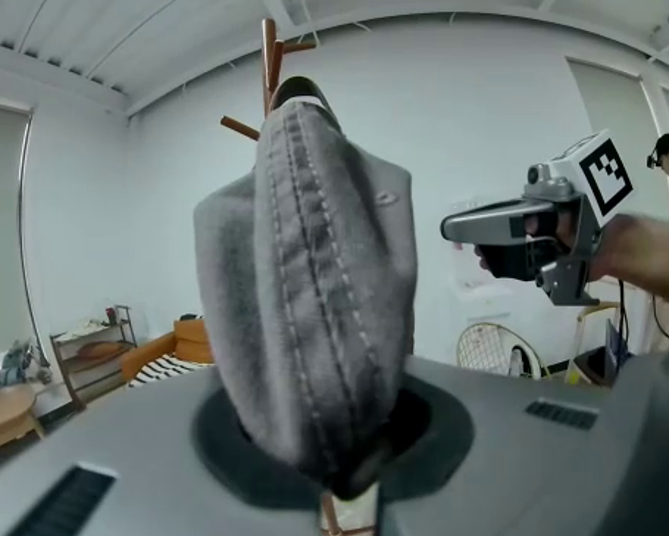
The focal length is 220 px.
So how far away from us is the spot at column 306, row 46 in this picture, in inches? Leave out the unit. 13.8
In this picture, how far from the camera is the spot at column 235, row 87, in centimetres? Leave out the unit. 134.6
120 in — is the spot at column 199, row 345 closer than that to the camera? yes
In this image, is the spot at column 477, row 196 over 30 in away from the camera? yes
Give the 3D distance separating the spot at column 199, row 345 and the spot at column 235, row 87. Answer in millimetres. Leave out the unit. 2068
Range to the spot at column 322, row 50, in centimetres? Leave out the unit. 117.1
